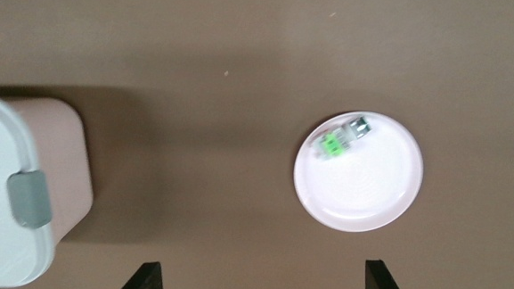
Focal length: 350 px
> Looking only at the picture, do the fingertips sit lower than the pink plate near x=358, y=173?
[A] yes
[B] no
[A]
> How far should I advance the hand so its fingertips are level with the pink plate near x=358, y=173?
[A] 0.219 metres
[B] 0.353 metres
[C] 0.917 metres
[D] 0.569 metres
[B]
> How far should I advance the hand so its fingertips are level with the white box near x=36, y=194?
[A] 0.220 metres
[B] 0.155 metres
[A]
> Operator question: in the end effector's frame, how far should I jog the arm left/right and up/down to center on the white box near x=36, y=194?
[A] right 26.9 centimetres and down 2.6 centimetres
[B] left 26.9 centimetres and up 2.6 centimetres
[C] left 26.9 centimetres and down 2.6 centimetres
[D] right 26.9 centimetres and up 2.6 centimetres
[C]
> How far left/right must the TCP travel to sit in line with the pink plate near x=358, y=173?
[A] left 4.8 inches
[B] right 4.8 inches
[B]
